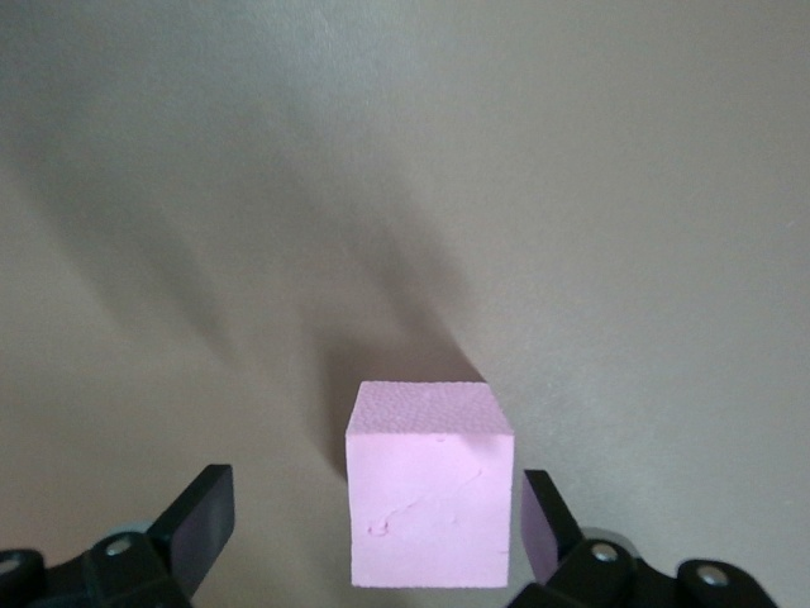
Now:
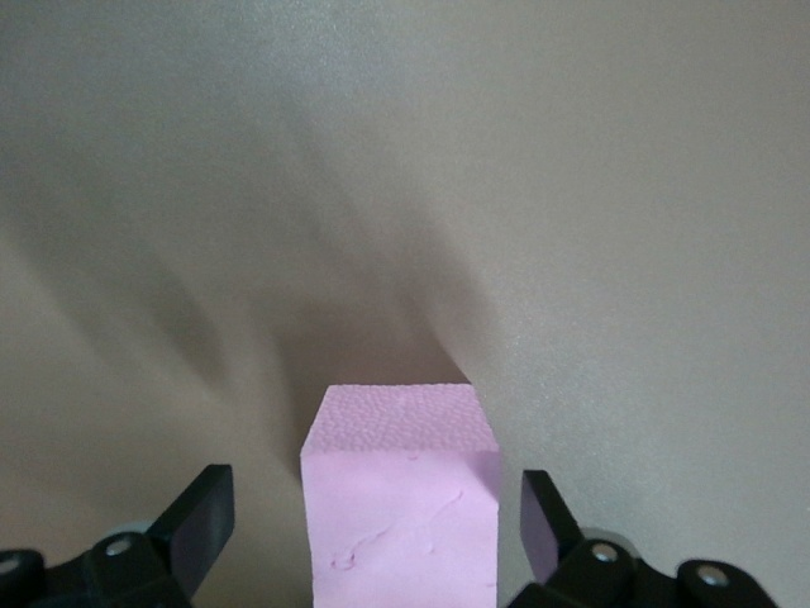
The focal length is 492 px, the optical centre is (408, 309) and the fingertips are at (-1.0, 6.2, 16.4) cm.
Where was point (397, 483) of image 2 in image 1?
[426, 461]
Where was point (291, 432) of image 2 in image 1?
[328, 422]
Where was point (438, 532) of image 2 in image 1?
[460, 505]
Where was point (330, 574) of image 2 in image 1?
[367, 539]
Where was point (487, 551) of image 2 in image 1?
[502, 522]
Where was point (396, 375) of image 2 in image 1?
[420, 373]
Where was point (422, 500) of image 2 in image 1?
[446, 477]
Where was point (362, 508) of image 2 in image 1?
[396, 483]
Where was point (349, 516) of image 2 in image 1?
[385, 489]
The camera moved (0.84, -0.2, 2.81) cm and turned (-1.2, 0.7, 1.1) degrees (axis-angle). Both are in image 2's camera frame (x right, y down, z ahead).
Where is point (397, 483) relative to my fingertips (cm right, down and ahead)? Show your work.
In image 1: (426, 461)
Lens distortion: small
Without the rotation = (426, 461) rotated by (1.2, -0.7, -1.1) degrees = (423, 449)
Shift in y = 449 - 483 = -34 px
Pixels from centre = 449 - 309 = 140 px
Depth = (focal length × move down - pixels from centre × move ahead) / shift = (492 × (-0.2) - 140 × 2.81) / (-34) = (-98.4 - 393.4) / (-34) = -491.8 / (-34) = 14.5 cm
Right of the camera = (x - centre x) × depth / focal length = (397 - 408) × 14.5 / 492 = -0.3 cm
Down from the camera = (y - centre y) × depth / focal length = (483 - 309) × 14.5 / 492 = 5.1 cm
Offset = (right, down, depth) - fingertips = (-0.3, 5.1, 14.5) - (-1.0, 6.2, 16.4) = (0.7, -1.1, -1.9) cm
Between the fingers? maybe
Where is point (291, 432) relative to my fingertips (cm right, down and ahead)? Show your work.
In image 1: (328, 422)
Lens distortion: small
Without the rotation = (328, 422) rotated by (1.2, -0.7, -1.1) degrees = (324, 413)
Shift in x = 324 - 291 = 33 px
Pixels from centre = 324 - 408 = -84 px
Depth = (focal length × move right - pixels from centre × move ahead) / shift = (492 × 0.84 - (-84) × 2.81) / 33 = (413.28 - (-236.04)) / 33 = 649.32 / 33 = 19.7 cm
Right of the camera = (x - centre x) × depth / focal length = (291 - 408) × 19.7 / 492 = -4.7 cm
Down from the camera = (y - centre y) × depth / focal length = (432 - 309) × 19.7 / 492 = 4.9 cm
Offset = (right, down, depth) - fingertips = (-4.7, 4.9, 19.7) - (-1.0, 6.2, 16.4) = (-3.7, -1.3, 3.3) cm
Between the fingers? no
